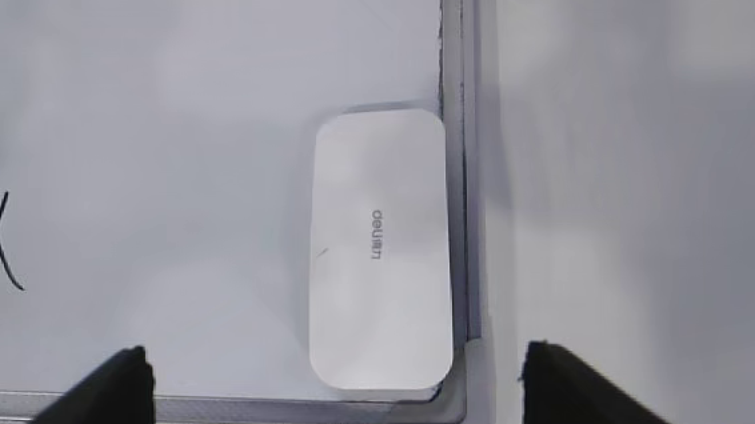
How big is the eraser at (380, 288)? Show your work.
Real size ≈ 14.2 cm
Endpoints: (380, 111), (380, 392)
Apparent size = 392 − 111 = 281 px
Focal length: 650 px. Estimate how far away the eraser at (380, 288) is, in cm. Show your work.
Depth = focal length × real size ÷ apparent size = 650 × 14.2 ÷ 281 = 32.8 cm
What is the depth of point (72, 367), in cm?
32.2
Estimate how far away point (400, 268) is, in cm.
31.1
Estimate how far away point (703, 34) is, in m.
0.327
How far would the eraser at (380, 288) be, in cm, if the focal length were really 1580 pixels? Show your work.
Depth = focal length × real size ÷ apparent size = 1580 × 14.2 ÷ 281 = 79.8 cm
